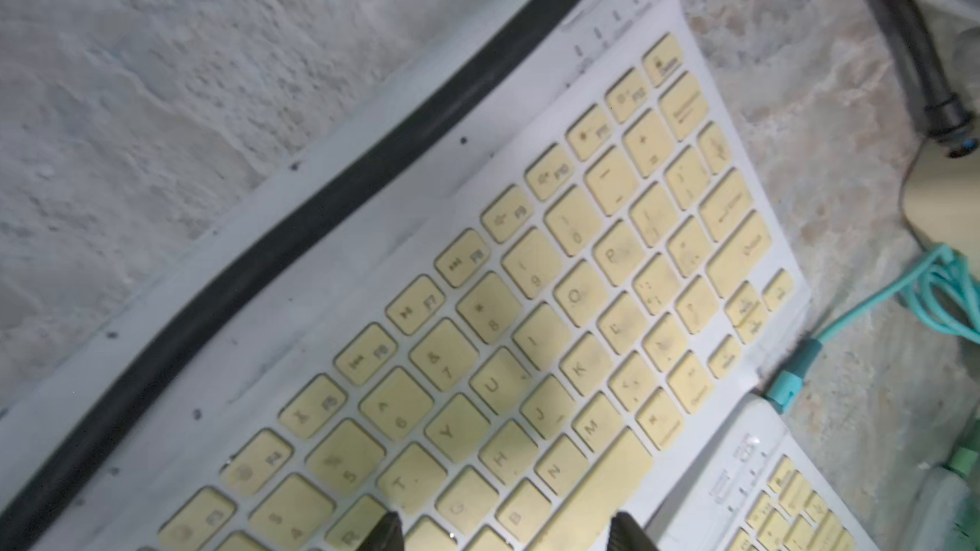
<question>Measure how far the keyboard at x=522, y=380 is from the gripper's fingertips. Use mm. Roughly is fine.</question>
<answer>It measures 37 mm.</answer>
